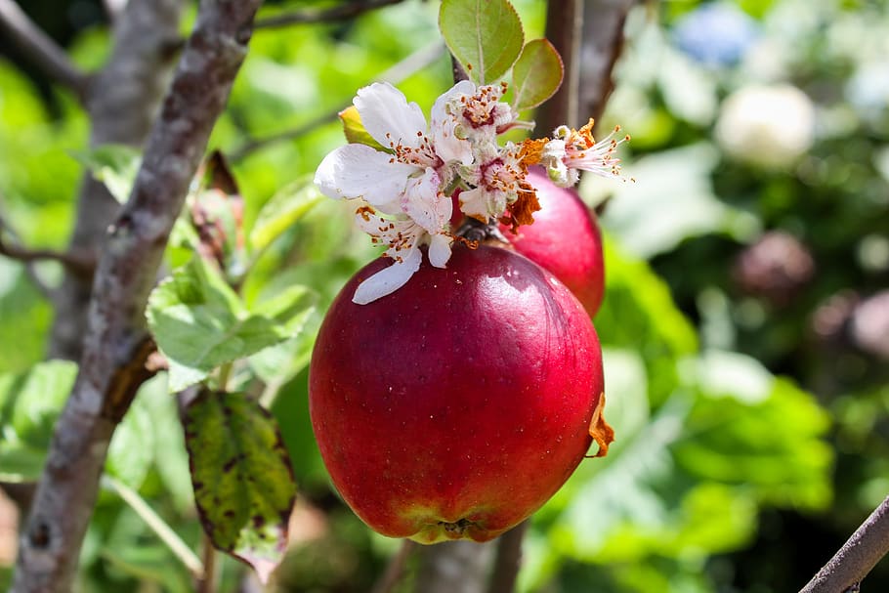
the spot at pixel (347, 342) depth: 36 centimetres.
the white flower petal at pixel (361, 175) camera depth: 36 centimetres.
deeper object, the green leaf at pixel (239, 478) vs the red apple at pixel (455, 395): The green leaf.
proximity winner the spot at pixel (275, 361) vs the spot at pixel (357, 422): The spot at pixel (357, 422).
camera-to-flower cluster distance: 37 centimetres.
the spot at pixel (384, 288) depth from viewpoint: 36 centimetres.
